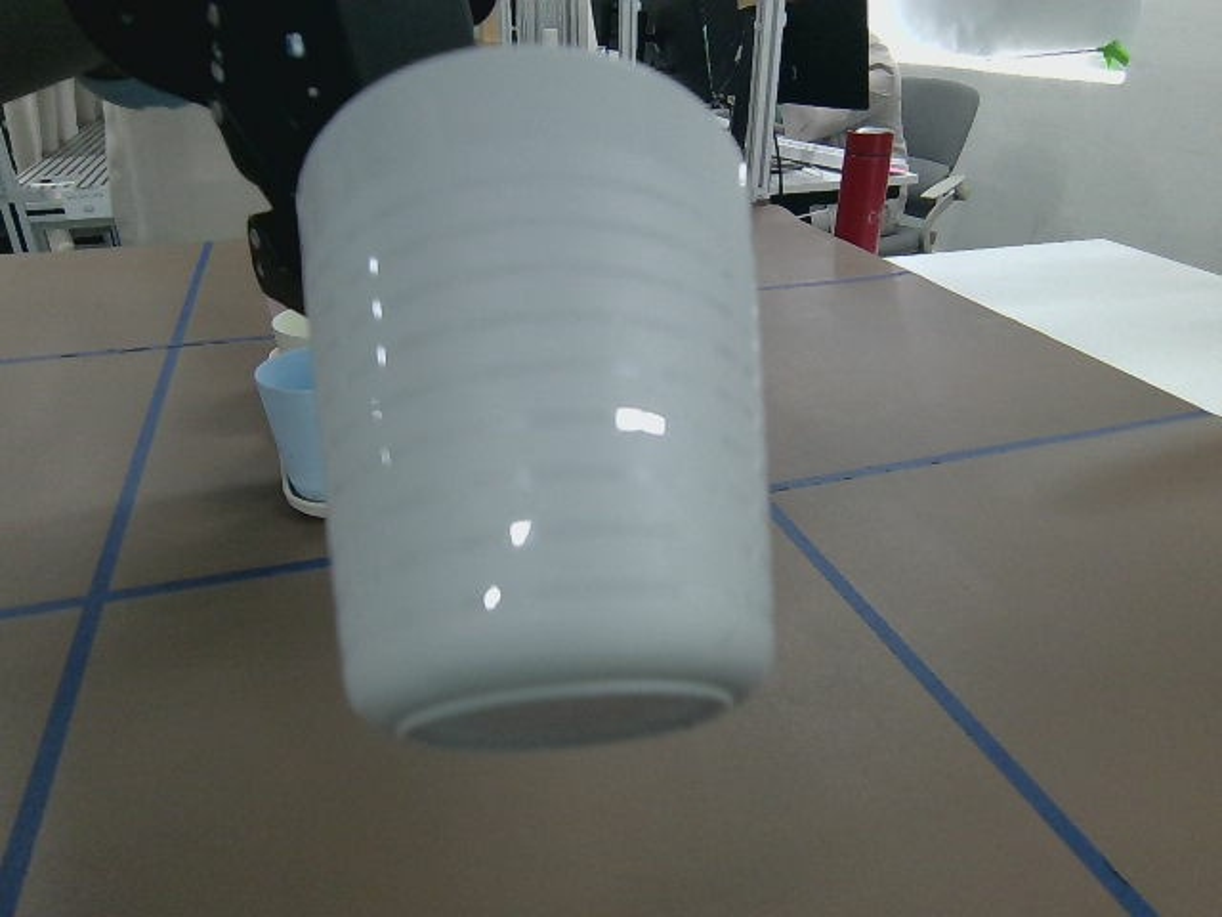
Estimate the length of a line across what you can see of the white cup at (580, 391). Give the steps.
True size ≈ 6.3 cm
Edge pixels: (320, 413), (758, 377)
Apparent size = √((758 - 320)² + (413 - 377)²) = 439 px
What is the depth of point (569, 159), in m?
0.117
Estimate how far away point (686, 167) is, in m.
0.127
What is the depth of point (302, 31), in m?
0.173
